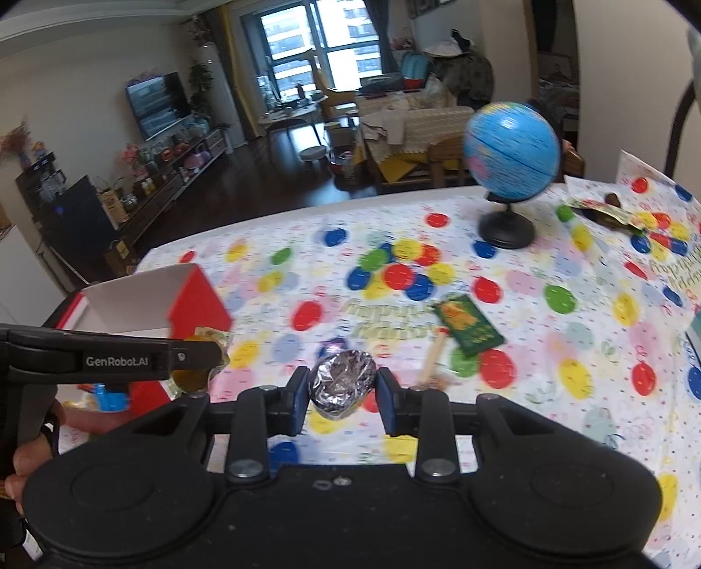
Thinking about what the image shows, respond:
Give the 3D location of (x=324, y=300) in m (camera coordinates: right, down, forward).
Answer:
(-0.026, 0.003, 0.445)

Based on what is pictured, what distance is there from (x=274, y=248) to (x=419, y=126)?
1590mm

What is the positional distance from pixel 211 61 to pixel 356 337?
490.6cm

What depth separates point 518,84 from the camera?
1514 millimetres

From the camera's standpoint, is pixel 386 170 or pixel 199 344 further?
pixel 386 170

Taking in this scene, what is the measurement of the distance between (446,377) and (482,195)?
401 millimetres

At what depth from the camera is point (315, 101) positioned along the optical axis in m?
3.42

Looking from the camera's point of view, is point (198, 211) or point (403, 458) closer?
point (403, 458)

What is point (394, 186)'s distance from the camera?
2.08 m

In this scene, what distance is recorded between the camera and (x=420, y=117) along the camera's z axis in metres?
1.68

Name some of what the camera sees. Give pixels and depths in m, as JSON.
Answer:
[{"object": "foil-wrapped snack", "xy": [343, 387], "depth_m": 0.129}, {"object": "globe", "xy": [512, 146], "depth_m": 0.329}, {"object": "bench", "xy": [547, 350], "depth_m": 0.309}]

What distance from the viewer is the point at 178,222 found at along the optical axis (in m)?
2.77

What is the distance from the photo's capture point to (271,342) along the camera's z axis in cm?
40.9

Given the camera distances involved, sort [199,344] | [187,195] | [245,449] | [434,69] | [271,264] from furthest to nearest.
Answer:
[187,195], [434,69], [271,264], [199,344], [245,449]

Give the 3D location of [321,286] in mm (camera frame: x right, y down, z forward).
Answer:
(-31, -17, 468)

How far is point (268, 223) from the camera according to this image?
654 millimetres

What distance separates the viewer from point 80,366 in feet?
0.36

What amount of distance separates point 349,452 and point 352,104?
188.88 inches
